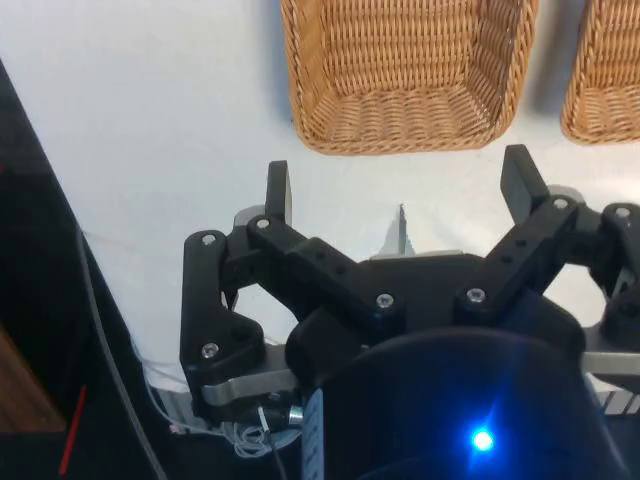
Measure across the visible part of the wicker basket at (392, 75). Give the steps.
True size ~ 19.6 cm
Opposite edges: (290, 77), (523, 77)
Size in pixels = 523 - 290 = 233 px
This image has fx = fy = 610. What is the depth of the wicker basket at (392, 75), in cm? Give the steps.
Depth = focal length * true size / size in pixels = 610 * 19.6 / 233 = 51.3 cm
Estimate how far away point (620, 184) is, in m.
0.680
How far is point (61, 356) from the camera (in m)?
1.191
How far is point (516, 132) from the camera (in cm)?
62.9
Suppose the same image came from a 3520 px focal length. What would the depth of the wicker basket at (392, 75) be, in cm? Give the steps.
Depth = focal length * true size / size in pixels = 3520 * 19.6 / 233 = 296.1 cm
